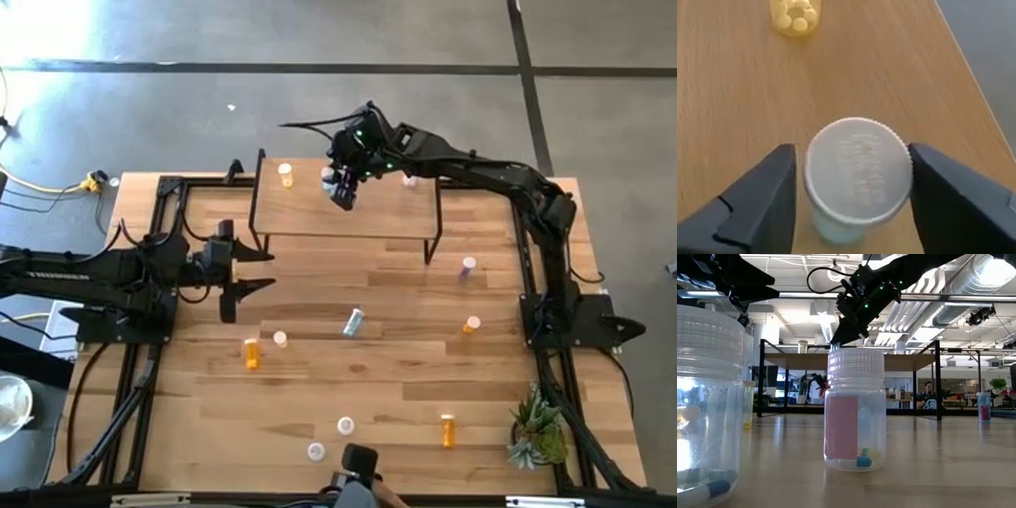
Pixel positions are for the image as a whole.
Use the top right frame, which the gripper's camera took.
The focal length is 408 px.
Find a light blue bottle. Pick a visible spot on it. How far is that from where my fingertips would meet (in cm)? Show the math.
Where the fingertips would meet: pixel (858, 159), depth ≈ 10.9 cm
Light blue bottle: pixel (852, 183), depth ≈ 9.3 cm
Ahead = object depth - fingertip depth = 9.3 - 10.9 = -1.6 cm
Right of the fingertips ≈ -0.3 cm
Down from the fingertips ≈ 0.3 cm
Straight-line distance = sqrt(ahead^2 + right^2 + down^2) = sqrt((-1.6)^2 + (-0.3)^2 + 0.3^2) = 1.7 cm
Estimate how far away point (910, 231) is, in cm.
14.9
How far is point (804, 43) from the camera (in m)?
0.19
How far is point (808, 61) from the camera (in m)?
0.18
